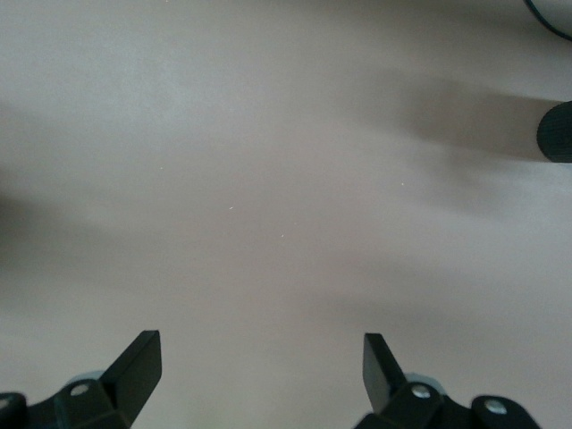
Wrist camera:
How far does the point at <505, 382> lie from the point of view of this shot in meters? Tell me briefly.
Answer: In this image, the depth of the point at <505, 382> is roughly 0.622m.
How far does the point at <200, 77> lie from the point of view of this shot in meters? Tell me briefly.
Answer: In this image, the depth of the point at <200, 77> is roughly 0.540m.
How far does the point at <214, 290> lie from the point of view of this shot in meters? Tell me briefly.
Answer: In this image, the depth of the point at <214, 290> is roughly 0.596m.
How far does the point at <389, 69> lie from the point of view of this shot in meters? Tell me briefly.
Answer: In this image, the depth of the point at <389, 69> is roughly 0.537m.
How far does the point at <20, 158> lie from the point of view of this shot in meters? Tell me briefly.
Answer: In this image, the depth of the point at <20, 158> is roughly 0.560m.
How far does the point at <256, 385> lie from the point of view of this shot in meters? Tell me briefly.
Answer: In this image, the depth of the point at <256, 385> is roughly 0.625m.
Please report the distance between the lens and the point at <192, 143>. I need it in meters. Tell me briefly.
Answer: The depth of the point at <192, 143> is 0.556m.
